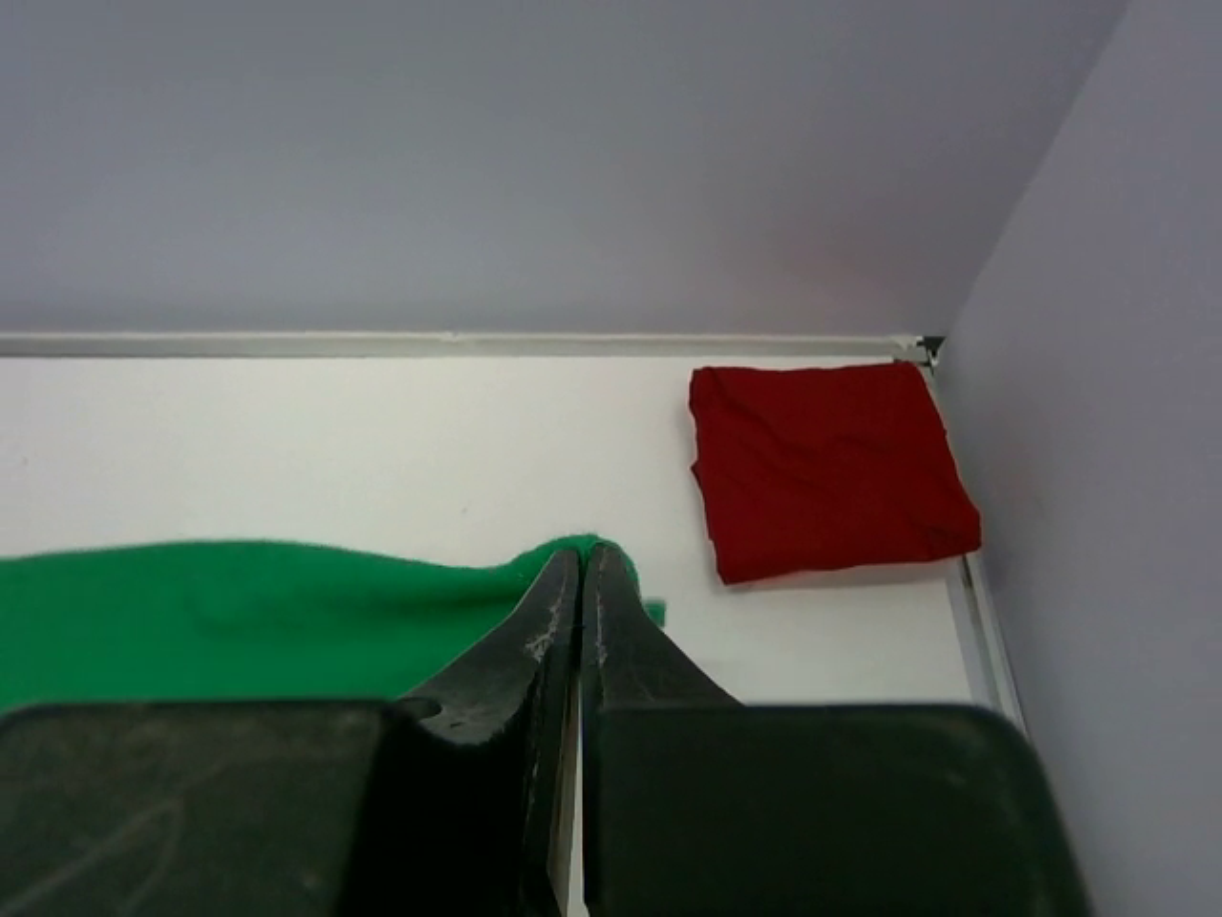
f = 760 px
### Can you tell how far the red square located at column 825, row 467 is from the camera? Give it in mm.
677 millimetres

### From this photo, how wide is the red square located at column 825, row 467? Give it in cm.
22.4 centimetres

